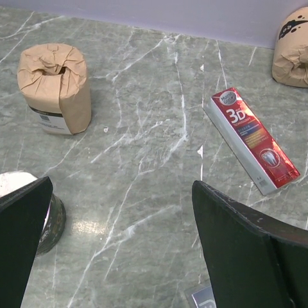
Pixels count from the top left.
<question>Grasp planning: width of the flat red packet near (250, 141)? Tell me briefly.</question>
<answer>6.7 cm, roughly.</answer>
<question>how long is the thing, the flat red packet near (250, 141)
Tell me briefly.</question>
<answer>19.4 cm.</answer>
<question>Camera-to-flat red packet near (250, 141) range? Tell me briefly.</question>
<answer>I'd say 42.9 cm.</answer>
